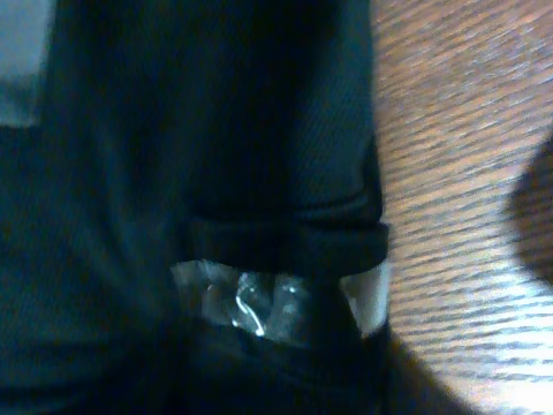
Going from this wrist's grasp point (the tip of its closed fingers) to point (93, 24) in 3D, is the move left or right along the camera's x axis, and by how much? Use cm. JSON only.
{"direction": "left", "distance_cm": 4.2}

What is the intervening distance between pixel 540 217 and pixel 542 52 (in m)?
0.034

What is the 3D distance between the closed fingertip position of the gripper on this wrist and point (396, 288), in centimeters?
3.9

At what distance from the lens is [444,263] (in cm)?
9.3

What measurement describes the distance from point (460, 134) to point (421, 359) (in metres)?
0.058

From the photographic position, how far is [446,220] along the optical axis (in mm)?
91

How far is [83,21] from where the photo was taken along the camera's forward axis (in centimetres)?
9.5

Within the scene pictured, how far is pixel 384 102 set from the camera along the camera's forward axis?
90mm

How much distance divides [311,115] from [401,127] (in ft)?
0.070

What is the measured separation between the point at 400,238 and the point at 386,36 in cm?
4.8

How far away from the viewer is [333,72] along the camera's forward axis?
3.40 inches

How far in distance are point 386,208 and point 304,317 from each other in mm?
34

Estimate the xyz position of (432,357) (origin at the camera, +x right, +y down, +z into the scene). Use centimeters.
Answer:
(4.0, 3.9, 9.9)

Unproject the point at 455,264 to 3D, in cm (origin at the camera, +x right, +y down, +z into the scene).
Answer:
(4.3, 1.4, 9.2)

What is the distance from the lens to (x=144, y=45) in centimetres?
9.5

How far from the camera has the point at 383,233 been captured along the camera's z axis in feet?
0.307

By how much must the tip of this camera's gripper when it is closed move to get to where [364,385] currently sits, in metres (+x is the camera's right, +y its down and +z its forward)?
(0.026, 0.005, -0.011)

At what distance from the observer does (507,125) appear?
0.083 m

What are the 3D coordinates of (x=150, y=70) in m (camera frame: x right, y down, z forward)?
(-0.033, -0.036, 0.097)

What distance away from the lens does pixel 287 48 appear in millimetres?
87
